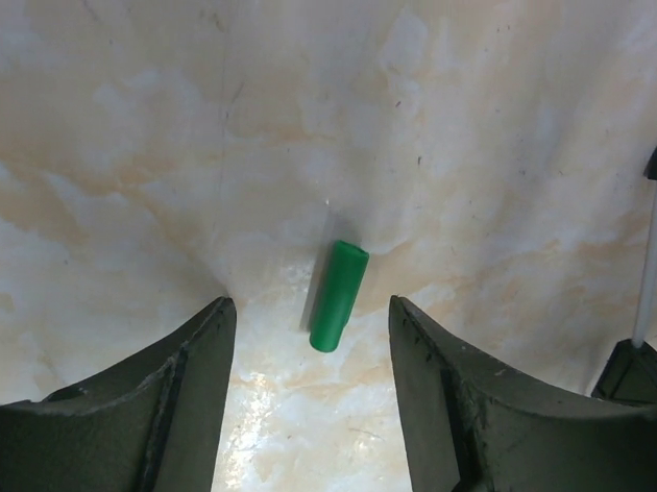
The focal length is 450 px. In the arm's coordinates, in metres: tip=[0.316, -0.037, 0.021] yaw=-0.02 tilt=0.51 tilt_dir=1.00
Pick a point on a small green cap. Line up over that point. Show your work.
Small green cap: at (338, 295)
Where the gripper would land: (301, 291)
Gap right in the picture ~ 0.011 m
Gap up in the picture ~ 0.001 m
Picture right, in the arm's axes = (cos(yaw), sin(yaw)) = (cos(-0.02), sin(-0.02)) = (1.000, -0.020)
Picture up, in the arm's axes = (-sin(yaw), cos(yaw)) = (0.020, 1.000)
Move = gap right * picture right + gap up * picture up = 0.011 * (1.000, -0.020) + 0.001 * (0.020, 1.000) = (0.011, 0.001) m
New position = tip + move = (0.316, -0.037) + (0.011, 0.001) = (0.327, -0.036) m
Distance to move = sqrt(0.011**2 + 0.001**2) = 0.011 m
Lined up before moving (within 0.02 m)? 0.011 < 0.02, so yes
